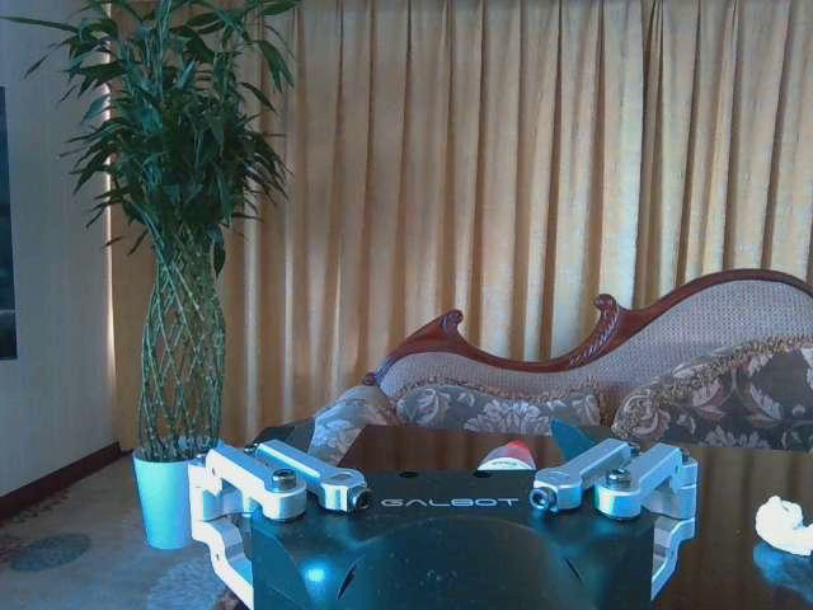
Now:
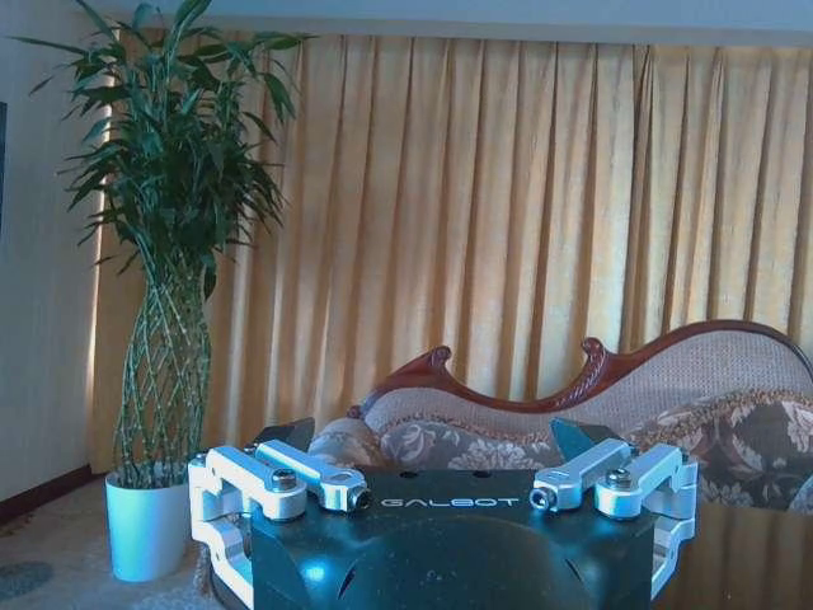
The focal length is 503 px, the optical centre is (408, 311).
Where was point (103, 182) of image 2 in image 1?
[107, 163]
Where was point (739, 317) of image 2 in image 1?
[757, 265]
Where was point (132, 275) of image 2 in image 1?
[143, 254]
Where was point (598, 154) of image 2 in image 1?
[607, 105]
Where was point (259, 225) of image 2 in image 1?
[265, 198]
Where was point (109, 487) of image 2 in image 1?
[137, 461]
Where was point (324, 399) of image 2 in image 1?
[340, 368]
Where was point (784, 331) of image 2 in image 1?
[803, 277]
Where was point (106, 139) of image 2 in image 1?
[105, 118]
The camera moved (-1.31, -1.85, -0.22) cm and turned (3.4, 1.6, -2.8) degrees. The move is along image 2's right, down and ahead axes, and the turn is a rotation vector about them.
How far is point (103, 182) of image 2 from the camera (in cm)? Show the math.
Match in image 1: (107, 163)
Lens distortion: small
Corrected for the turn = (107, 163) rotated by (-3.4, -1.6, 2.8) degrees = (100, 178)
Shift in y = 178 − 182 = -4 px, too small to triangulate
Depth ≈ 182.7 cm
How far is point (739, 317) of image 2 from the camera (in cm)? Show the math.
Match in image 1: (757, 265)
Lens distortion: small
Corrected for the turn = (757, 265) rotated by (-3.4, -1.6, 2.8) degrees = (737, 312)
Shift in y = 312 − 317 = -5 px, too small to triangulate
Depth ≈ 236.4 cm
